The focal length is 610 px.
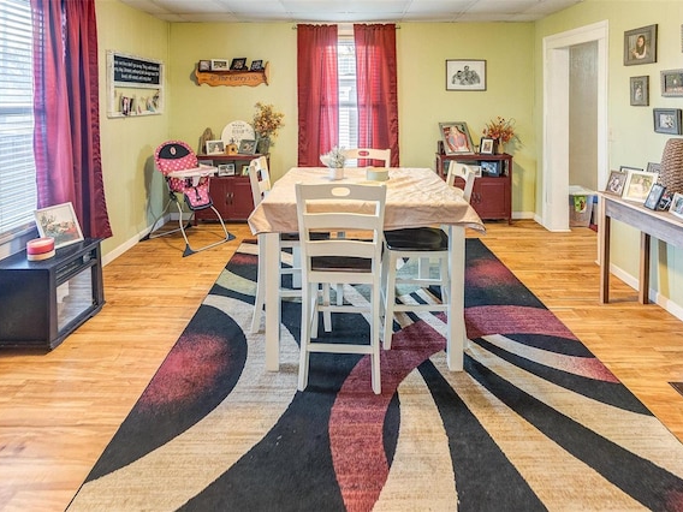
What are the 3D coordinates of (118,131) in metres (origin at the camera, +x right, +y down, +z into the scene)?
(-1.99, -1.11, 5.49)

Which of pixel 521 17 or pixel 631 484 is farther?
pixel 521 17

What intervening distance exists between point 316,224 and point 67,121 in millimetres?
2334

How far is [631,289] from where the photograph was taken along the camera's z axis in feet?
14.3

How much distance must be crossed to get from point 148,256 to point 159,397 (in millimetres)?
2922

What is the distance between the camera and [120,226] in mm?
5627

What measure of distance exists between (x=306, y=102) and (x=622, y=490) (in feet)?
18.6

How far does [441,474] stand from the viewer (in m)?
2.16

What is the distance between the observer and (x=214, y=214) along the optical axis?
22.6ft

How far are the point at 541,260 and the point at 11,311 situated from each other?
4001mm

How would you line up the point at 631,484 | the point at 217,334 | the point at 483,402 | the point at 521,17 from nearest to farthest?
the point at 631,484 → the point at 483,402 → the point at 217,334 → the point at 521,17

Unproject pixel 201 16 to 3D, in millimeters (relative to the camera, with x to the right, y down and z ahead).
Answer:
(-1479, -2535, 6477)

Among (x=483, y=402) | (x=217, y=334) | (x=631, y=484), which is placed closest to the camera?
(x=631, y=484)

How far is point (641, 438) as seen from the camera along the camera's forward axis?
7.74ft

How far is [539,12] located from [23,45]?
15.9ft

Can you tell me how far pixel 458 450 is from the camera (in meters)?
2.31

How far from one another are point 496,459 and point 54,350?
2.39 metres

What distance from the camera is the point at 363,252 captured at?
2751mm

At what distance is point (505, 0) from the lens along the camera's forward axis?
5.62 m

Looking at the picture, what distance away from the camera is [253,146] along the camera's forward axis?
6.98m

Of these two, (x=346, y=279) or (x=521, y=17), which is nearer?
(x=346, y=279)

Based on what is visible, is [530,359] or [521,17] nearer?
[530,359]

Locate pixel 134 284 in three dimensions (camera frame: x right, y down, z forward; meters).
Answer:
(-1.55, 0.21, 4.59)
